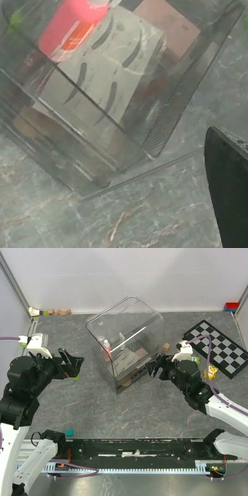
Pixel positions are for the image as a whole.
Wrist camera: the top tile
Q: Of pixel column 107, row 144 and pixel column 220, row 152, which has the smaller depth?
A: Pretty sure it's pixel column 220, row 152.
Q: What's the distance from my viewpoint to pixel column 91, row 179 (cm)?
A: Somewhere near 42.7cm.
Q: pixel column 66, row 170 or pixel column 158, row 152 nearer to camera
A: Pixel column 158, row 152, by the look of it.
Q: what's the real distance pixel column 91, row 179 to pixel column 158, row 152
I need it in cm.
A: My estimate is 9.9cm.
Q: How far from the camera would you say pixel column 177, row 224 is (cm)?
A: Around 52.4cm.
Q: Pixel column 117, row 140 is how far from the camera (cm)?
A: It's about 35.1cm away.
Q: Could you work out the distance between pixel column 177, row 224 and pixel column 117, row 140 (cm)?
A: That's roughly 21.0cm.
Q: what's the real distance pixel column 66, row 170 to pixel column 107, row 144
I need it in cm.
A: ~9.3cm
